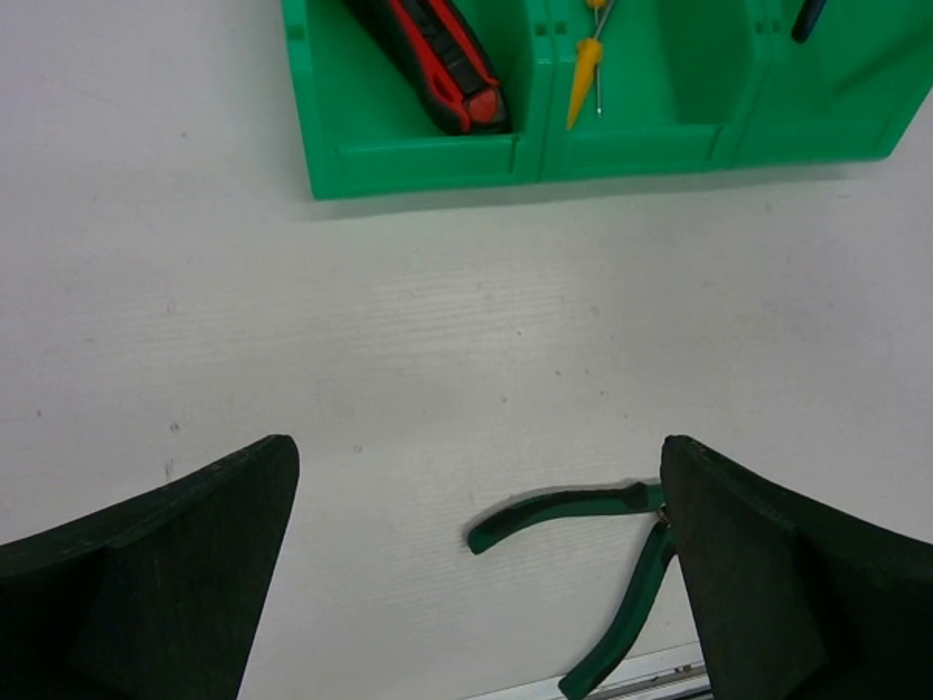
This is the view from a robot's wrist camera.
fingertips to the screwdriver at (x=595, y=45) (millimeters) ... 305
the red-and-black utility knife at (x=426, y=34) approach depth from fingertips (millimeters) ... 232
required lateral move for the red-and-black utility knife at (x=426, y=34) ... left
